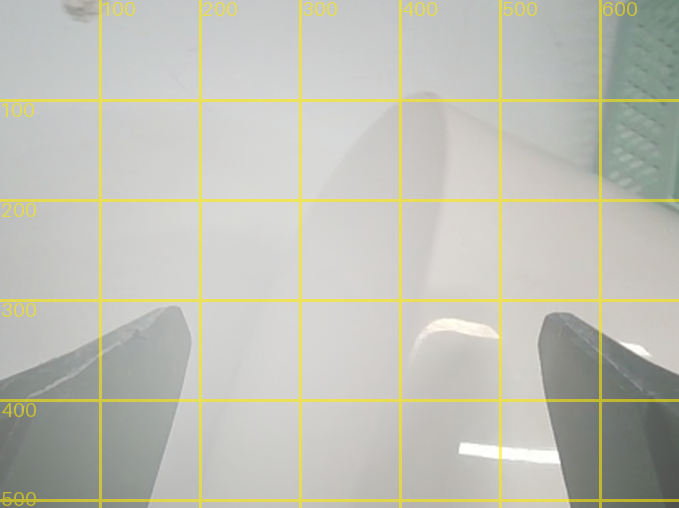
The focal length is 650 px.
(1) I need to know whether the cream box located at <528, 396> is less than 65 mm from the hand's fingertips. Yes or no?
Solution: Yes
